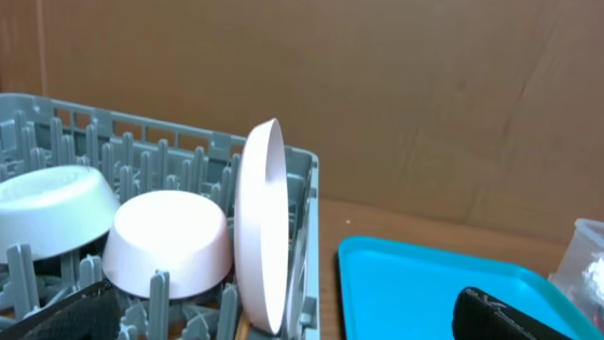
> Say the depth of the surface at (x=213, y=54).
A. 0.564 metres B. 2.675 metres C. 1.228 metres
A
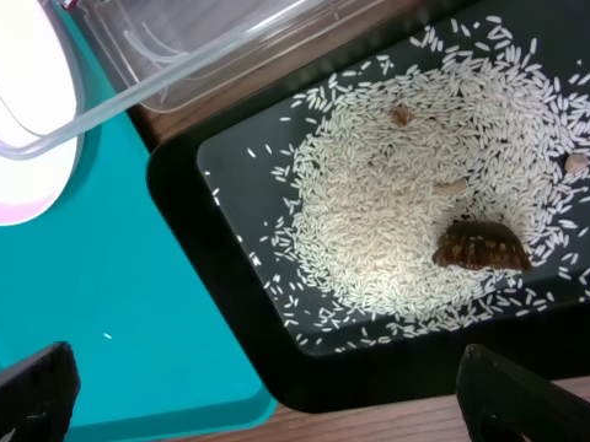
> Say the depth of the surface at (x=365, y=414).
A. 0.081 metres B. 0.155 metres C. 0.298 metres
C
